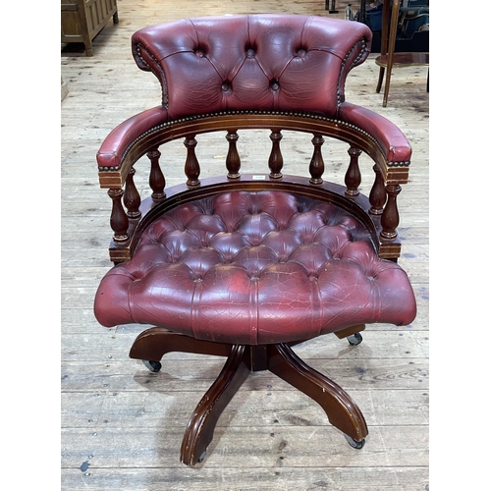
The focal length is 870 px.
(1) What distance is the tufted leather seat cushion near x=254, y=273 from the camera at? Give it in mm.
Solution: 1558 millimeters
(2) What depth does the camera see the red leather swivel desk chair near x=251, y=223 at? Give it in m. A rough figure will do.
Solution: 1.68 meters
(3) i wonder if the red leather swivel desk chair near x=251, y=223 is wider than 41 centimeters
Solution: yes
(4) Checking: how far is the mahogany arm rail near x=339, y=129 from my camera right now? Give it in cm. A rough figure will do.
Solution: 169 centimeters
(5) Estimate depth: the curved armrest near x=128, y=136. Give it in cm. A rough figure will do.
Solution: 157 centimeters
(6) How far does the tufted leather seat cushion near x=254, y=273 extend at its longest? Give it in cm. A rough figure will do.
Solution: 52 centimeters
